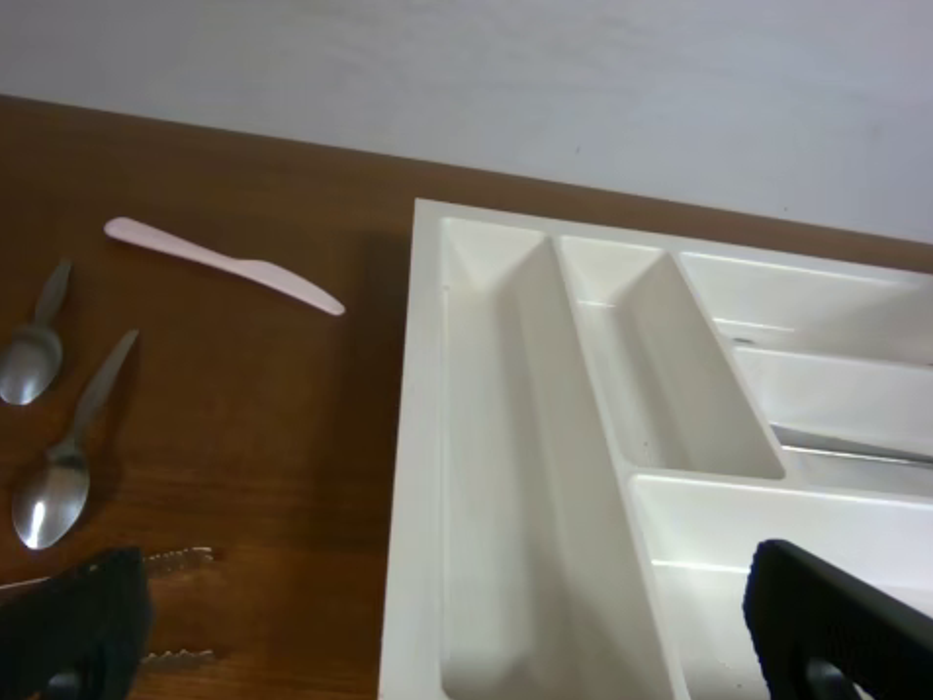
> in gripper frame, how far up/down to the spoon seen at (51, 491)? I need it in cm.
9.0 cm down
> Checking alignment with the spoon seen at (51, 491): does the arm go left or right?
Left
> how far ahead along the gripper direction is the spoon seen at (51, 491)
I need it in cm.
About 13.2 cm
